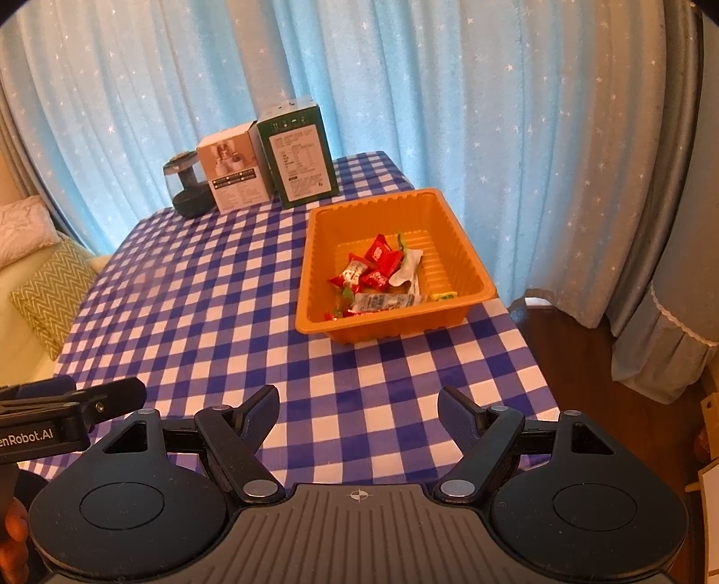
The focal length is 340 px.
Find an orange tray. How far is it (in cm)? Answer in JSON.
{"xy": [340, 230], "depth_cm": 54.5}
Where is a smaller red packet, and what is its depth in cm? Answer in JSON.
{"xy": [388, 260], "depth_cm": 46.3}
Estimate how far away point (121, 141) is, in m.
0.897
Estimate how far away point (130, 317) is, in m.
0.533
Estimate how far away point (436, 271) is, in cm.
47.1
